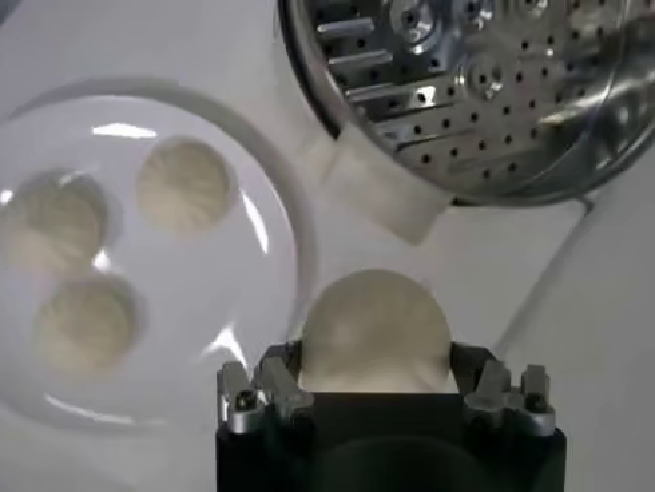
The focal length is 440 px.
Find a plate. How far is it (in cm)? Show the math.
Pixel: (214, 282)
Opposite edges: (105, 96), (117, 427)
Size in pixels = √((117 - 105)² + (427 - 96)²) = 331 px
Real size ≈ 33.9 cm
Distance = focal length · real size / size in pixels = 440 · 33.9 / 331 = 45.1 cm
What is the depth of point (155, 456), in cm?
48.3
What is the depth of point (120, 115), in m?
0.407
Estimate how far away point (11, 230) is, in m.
0.409
